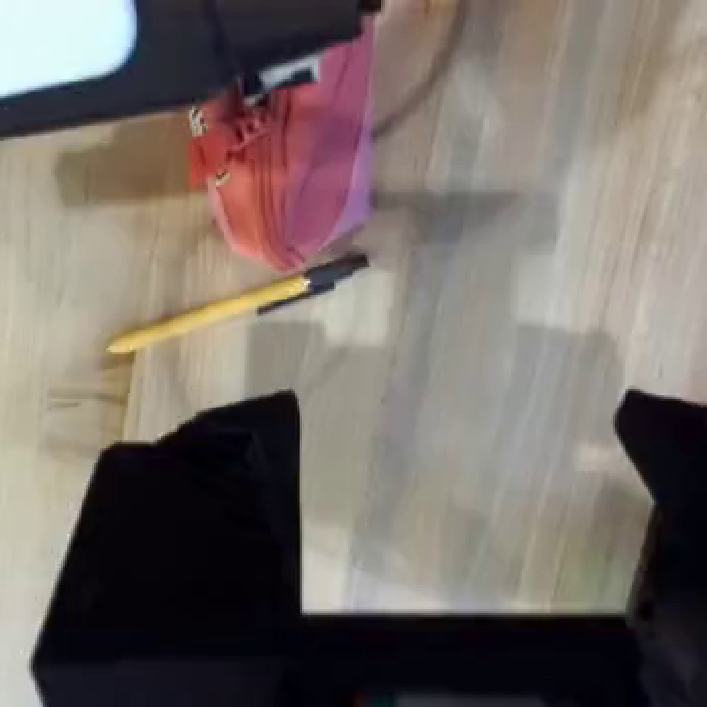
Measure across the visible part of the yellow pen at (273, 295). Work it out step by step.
True span ≈ 14.5 cm
Edges: (111, 352), (367, 263)
Apparent span = √((367 - 111)² + (352 - 263)²) = 271 px
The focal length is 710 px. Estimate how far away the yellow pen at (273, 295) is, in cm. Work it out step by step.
Distance = focal length · true span / apparent span = 710 · 14.5 / 271 = 38.0 cm
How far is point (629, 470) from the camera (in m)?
0.375
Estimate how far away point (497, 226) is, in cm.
36.8
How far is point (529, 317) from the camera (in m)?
0.372
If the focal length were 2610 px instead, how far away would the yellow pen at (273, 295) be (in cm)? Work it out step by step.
Distance = focal length · true span / apparent span = 2610 · 14.5 / 271 = 139.6 cm
